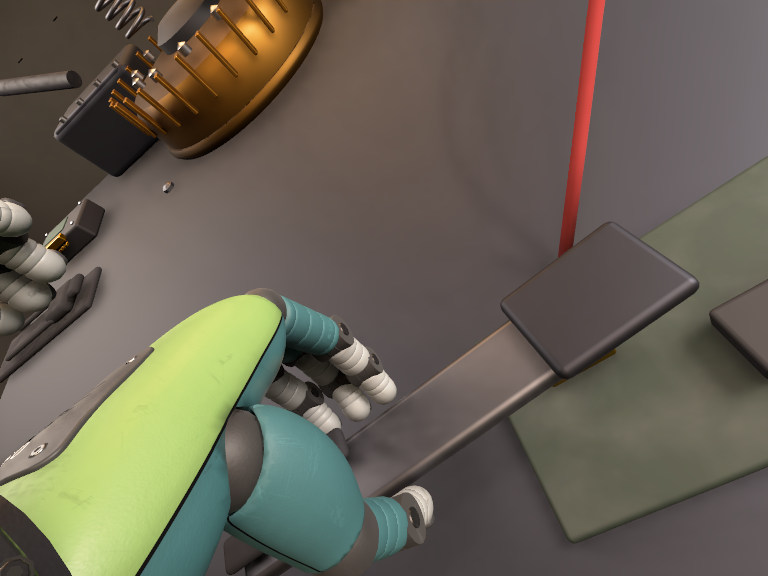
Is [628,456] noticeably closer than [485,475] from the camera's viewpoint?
Yes

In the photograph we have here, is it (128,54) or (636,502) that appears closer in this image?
(636,502)

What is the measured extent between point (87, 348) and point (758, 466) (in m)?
0.909

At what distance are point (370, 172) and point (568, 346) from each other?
1.335ft

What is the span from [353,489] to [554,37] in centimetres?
50.6

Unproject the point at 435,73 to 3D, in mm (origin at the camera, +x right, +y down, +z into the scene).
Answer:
(68, -283, 540)

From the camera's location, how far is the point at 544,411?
10.43 inches

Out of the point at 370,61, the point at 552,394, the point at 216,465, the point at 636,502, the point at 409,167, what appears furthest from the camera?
the point at 370,61

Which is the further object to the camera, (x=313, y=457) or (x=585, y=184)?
(x=585, y=184)

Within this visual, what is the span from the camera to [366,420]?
348mm

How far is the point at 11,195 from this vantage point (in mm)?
1939

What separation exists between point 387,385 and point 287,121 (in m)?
0.659

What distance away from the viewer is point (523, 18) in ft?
1.610

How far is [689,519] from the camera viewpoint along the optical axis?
8.36 inches

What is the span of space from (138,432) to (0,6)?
2.183 m

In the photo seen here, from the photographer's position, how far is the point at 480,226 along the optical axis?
1.242 ft

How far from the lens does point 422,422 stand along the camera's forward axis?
181 millimetres

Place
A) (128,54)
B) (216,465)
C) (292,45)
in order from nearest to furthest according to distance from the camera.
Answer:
(216,465) → (292,45) → (128,54)

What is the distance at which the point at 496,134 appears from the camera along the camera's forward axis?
42.4cm

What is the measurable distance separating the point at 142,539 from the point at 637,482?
0.798ft

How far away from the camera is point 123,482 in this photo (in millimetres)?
67

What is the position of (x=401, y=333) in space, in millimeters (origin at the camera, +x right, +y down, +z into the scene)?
(16, 41, 371)

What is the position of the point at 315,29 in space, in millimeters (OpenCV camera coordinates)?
(-140, -528, 837)
